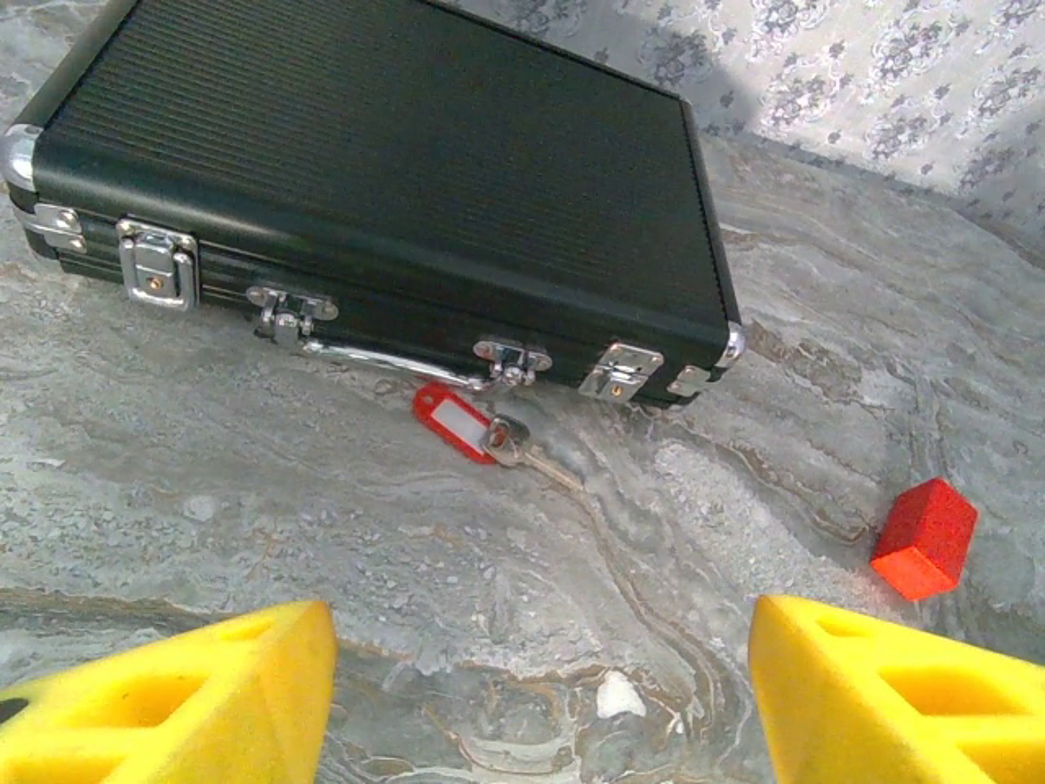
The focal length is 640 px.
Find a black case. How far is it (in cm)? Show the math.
Location: (376, 180)
Opposite edges: (35, 96), (726, 260)
Apparent size = √((726 - 35)² + (260 - 96)²) = 710 px
True size ≈ 29.2 cm
Depth = focal length · true size / apparent size = 640 · 29.2 / 710 = 26.3 cm
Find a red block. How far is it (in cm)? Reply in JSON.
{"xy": [924, 538], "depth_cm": 32.6}
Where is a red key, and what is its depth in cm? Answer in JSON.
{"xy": [458, 425], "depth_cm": 29.4}
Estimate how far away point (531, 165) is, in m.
0.305
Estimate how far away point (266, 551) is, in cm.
23.9
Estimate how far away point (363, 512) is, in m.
0.260
